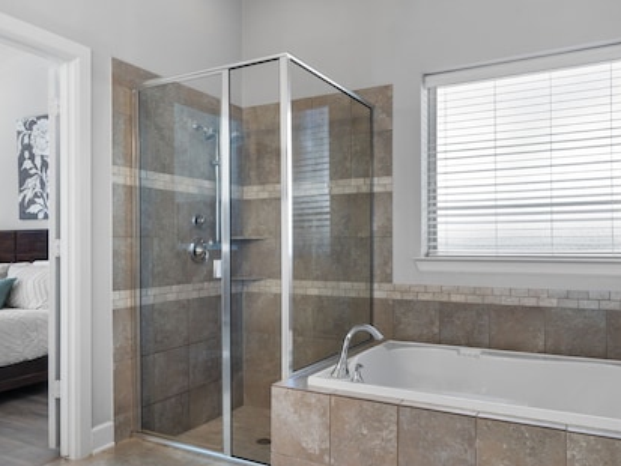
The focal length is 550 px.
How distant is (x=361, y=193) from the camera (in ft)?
10.5

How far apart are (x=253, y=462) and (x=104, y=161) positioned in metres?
1.66

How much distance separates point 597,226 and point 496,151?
2.15 feet

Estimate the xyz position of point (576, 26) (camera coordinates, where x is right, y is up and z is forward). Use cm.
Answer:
(136, 106, 277)

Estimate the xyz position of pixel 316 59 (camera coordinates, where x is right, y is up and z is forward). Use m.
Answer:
(0.04, 1.12, 3.55)

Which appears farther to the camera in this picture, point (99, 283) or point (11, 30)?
point (99, 283)

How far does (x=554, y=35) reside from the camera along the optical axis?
2829mm

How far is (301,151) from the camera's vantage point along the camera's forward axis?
277 centimetres

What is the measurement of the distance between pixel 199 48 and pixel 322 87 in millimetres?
1003

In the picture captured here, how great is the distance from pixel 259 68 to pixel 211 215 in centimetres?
76

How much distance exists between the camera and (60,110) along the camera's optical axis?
105 inches

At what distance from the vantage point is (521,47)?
9.55 feet

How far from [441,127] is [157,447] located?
2349mm

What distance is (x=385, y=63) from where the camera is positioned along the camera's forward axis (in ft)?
10.8

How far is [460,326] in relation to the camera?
3033mm

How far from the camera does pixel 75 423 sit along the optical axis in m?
2.67

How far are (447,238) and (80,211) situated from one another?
6.46 feet

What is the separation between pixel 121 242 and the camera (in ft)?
9.51

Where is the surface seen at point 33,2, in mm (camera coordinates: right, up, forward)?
(-1230, 1027, 2471)

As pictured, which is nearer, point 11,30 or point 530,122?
point 11,30
